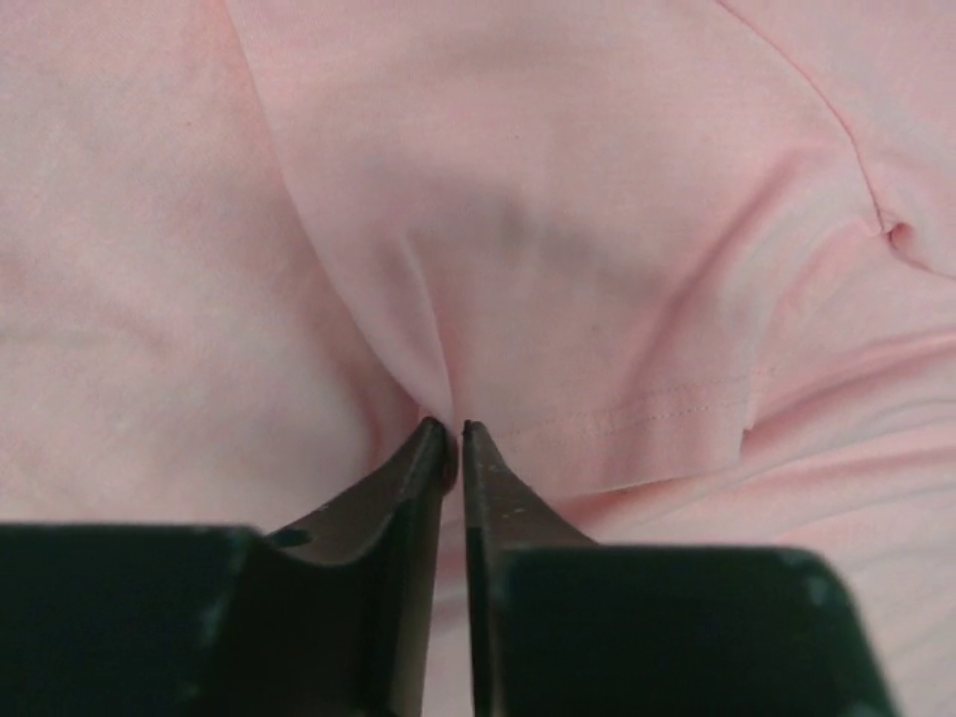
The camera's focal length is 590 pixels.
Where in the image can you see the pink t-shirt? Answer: 568,224
